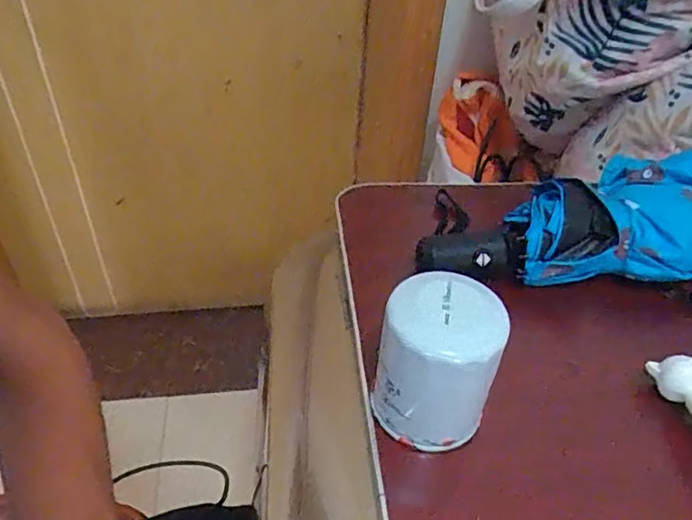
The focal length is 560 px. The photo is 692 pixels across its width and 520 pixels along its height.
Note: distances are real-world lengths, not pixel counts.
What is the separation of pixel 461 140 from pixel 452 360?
0.58 m

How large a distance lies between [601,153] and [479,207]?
198 millimetres

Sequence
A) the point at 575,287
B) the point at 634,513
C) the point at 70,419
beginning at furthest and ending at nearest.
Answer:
the point at 575,287 → the point at 70,419 → the point at 634,513

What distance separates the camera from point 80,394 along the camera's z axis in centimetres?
37.8

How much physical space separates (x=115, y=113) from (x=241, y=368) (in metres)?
0.67

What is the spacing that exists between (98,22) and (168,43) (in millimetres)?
124

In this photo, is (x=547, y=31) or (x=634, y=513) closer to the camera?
(x=634, y=513)

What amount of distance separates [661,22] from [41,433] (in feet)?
2.03

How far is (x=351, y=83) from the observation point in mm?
1163

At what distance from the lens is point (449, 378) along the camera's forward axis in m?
0.28

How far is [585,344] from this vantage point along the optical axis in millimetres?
381

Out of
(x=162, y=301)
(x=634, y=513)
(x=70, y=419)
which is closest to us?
(x=634, y=513)

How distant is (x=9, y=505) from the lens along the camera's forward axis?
0.35 metres

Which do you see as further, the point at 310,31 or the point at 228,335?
the point at 228,335

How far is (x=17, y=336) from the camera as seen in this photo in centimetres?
37.3

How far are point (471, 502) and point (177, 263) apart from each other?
3.866ft

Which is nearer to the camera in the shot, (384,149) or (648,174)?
(648,174)

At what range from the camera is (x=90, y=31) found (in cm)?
101.4

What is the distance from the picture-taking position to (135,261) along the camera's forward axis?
1.35 metres

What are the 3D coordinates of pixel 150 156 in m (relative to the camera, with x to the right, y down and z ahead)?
(-0.417, -0.220, 1.195)

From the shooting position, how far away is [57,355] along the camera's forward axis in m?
0.39

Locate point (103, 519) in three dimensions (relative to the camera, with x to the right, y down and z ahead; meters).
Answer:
(-0.157, 0.168, 0.363)

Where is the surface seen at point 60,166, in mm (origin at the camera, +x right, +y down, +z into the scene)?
(-589, -193, 1157)
